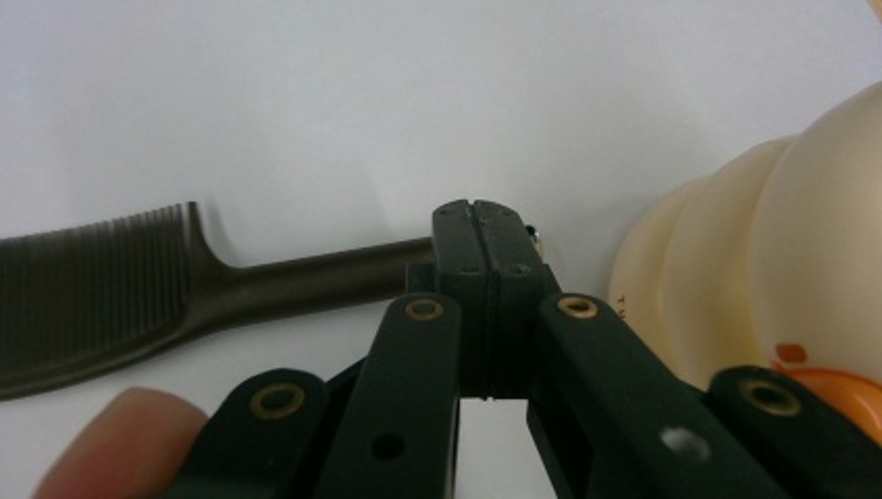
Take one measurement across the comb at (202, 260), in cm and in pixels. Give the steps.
Physical size ≈ 4.6 cm
Edge pixels: (189, 202), (218, 330)
Size in the image = sqrt((218 - 189)^2 + (330 - 202)^2) = 131 px
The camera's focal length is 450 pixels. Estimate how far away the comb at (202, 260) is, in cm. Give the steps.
Distance = focal length * physical size / size in the image = 450 * 4.6 / 131 = 15.8 cm
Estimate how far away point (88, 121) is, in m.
0.159
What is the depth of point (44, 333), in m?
0.141
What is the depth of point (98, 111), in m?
0.160
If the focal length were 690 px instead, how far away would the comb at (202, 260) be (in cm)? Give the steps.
Distance = focal length * physical size / size in the image = 690 * 4.6 / 131 = 24.2 cm
